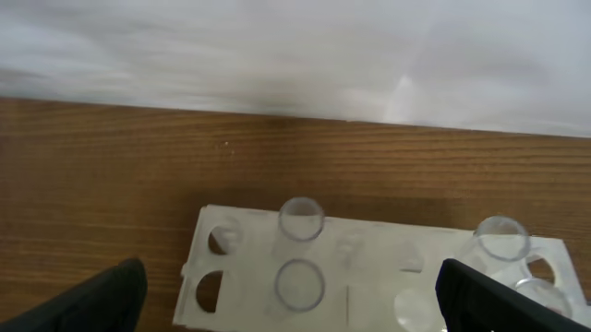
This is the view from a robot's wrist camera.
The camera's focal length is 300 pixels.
left or right: gripper position relative to the white perforated plastic rack located at x=366, y=268 in the image? left
How must the white perforated plastic rack located at x=366, y=268 translate in the camera frame (left/right, up/down, forward/back) to arrive where the test tube located at x=292, y=245 is? (in centimetres) 3.4 to the left, then 0.9 up, then 0.6 forward
